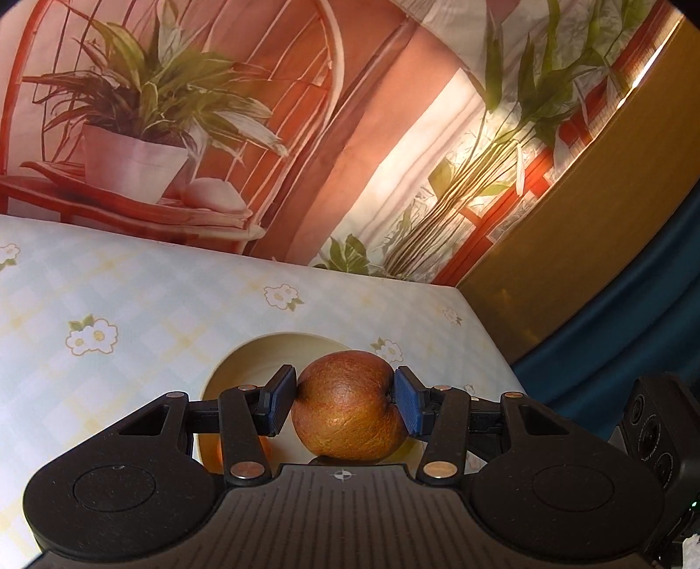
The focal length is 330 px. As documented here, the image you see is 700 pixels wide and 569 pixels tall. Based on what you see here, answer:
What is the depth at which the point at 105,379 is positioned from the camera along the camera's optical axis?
0.184 meters

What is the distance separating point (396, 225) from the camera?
556mm

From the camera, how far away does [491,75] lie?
13.78 inches

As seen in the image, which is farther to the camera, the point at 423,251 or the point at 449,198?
the point at 423,251

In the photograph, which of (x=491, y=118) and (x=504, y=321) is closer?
(x=491, y=118)

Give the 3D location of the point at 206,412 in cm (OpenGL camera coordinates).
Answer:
(-4.2, -3.6, -9.1)

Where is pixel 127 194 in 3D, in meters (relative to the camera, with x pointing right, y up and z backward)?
(-0.265, 0.125, -0.327)

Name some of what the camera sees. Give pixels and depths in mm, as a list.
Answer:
- pale checked cloth (131, 307): 235 mm
- cream plate (245, 363): 244 mm

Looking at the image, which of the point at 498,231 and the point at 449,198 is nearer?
the point at 449,198

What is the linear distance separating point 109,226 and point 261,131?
0.772 ft

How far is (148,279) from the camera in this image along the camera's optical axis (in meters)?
0.263

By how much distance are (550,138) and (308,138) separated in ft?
1.494

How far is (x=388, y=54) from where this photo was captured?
30.2cm

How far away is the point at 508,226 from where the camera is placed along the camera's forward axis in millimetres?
651

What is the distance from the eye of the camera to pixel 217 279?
0.313 m

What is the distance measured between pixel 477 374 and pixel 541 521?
1.473 feet

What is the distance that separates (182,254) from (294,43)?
25.3 cm

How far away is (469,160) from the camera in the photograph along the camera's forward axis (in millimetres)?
477
